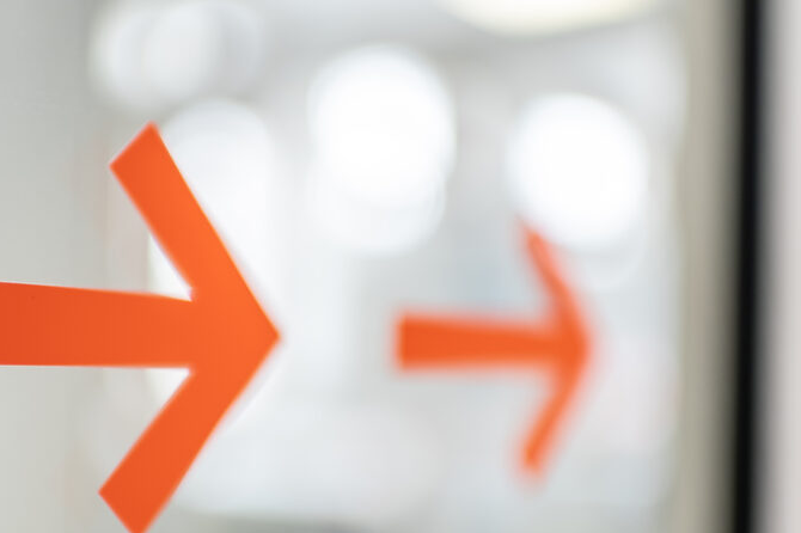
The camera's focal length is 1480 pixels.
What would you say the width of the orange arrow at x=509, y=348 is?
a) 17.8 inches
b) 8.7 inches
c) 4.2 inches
c) 4.2 inches
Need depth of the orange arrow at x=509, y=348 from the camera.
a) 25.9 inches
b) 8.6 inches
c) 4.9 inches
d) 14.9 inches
a) 25.9 inches
